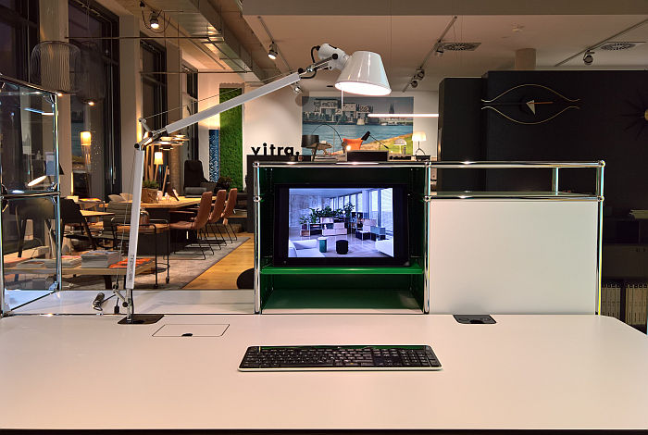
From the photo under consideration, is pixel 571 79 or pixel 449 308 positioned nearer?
pixel 449 308

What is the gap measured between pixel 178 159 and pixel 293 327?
13.0 meters

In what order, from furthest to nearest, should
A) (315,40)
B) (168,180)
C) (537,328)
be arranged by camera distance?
(168,180), (315,40), (537,328)

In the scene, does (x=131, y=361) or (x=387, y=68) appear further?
(x=387, y=68)

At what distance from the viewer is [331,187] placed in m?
2.08

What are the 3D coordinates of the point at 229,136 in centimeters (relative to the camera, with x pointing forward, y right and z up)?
(1585, -283, 241)

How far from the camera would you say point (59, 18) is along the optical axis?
820cm

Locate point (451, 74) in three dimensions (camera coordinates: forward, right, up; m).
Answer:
(11.67, 2.79, 3.14)

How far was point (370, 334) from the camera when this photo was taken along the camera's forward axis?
65.6 inches

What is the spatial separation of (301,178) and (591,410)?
1.50 metres

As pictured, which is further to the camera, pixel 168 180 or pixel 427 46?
pixel 168 180

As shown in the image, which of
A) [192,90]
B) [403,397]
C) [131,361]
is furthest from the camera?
[192,90]

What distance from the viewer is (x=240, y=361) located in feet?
4.68

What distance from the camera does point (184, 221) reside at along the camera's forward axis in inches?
333

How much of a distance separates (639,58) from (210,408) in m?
11.6

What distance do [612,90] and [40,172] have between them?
19.0 feet

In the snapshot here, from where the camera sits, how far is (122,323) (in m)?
1.80

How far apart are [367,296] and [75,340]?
110 centimetres

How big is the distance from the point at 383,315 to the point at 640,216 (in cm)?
438

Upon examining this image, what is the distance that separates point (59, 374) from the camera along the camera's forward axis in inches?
52.3

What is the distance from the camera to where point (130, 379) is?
1287 mm

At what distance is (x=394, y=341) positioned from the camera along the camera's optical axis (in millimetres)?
1594

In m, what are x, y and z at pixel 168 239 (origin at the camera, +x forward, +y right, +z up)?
(7.55, -2.20, -0.31)
